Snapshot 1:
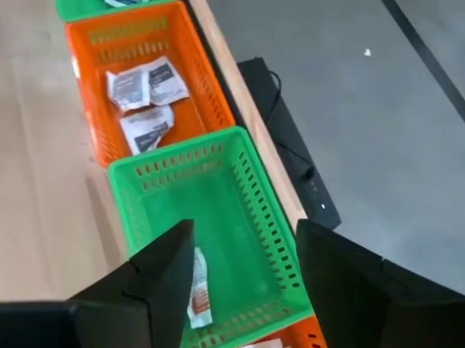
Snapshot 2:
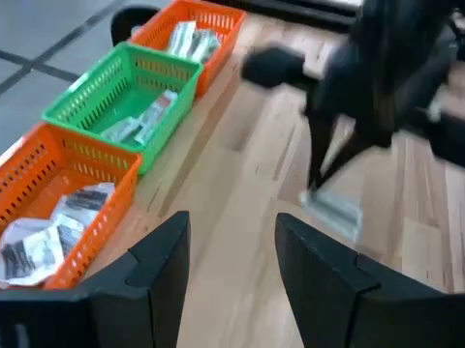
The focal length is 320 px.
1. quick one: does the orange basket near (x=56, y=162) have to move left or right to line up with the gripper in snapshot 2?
Right.
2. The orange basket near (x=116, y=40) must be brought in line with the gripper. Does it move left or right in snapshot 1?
Right.
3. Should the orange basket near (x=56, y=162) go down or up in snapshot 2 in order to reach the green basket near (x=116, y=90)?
Up.
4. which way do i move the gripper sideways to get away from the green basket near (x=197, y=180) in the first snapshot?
Right.
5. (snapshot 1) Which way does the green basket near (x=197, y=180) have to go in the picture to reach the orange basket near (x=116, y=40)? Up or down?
Up.
